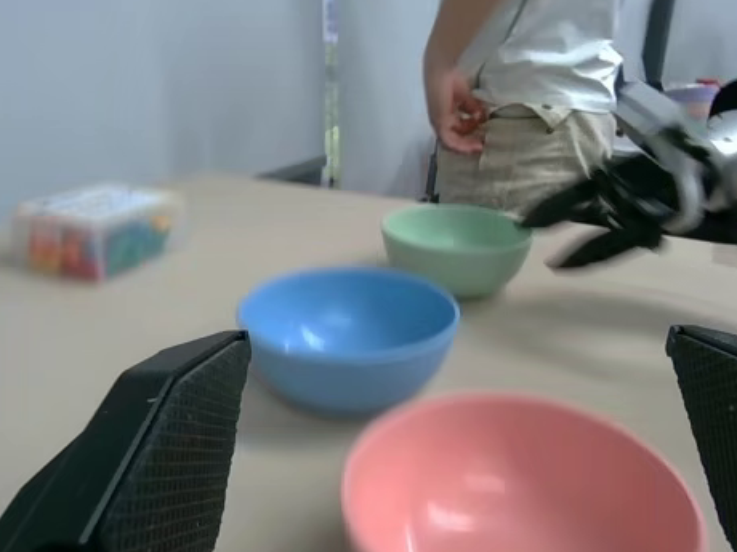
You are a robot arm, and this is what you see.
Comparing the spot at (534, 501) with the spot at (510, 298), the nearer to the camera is the spot at (534, 501).
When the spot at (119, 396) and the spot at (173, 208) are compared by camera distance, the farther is the spot at (173, 208).
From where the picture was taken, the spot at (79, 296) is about 53.2cm away.
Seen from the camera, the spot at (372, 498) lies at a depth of 25.9cm.
